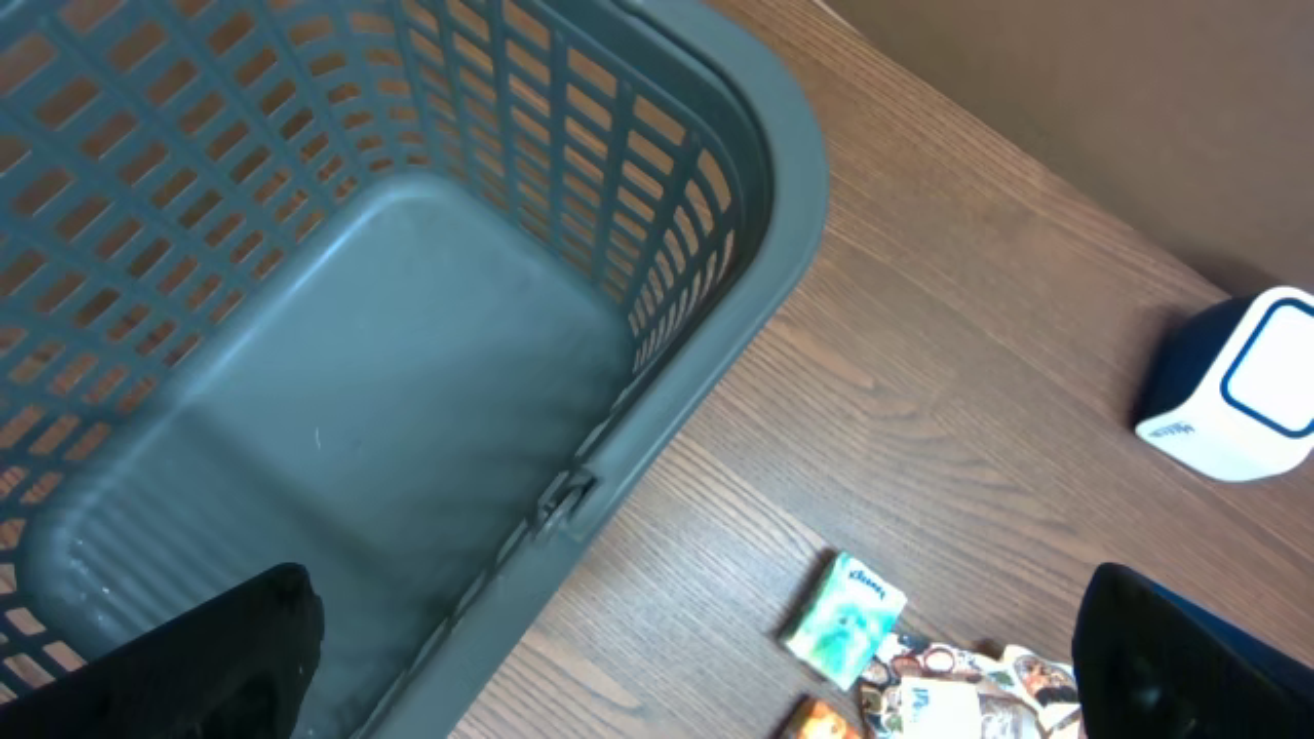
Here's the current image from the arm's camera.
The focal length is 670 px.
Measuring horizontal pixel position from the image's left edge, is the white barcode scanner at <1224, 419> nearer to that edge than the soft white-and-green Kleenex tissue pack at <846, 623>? No
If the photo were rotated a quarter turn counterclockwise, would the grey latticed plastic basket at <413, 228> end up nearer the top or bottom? Bottom
